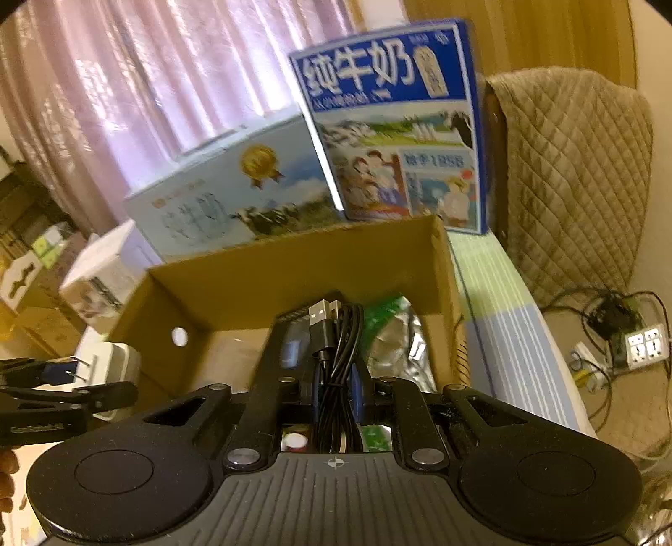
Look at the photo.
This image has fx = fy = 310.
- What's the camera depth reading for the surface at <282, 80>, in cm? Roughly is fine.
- It's roughly 103 cm from the lens.
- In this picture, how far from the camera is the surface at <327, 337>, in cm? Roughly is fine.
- Somewhere near 13 cm.
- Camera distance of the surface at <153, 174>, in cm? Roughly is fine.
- It's roughly 38 cm from the lens.
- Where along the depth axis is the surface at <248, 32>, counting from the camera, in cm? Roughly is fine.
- About 87 cm.
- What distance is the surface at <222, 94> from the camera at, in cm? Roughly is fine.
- I'd say 104 cm.
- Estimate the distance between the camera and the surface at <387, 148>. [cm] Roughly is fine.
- Its depth is about 37 cm.
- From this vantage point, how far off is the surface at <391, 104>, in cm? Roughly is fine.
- Roughly 32 cm.
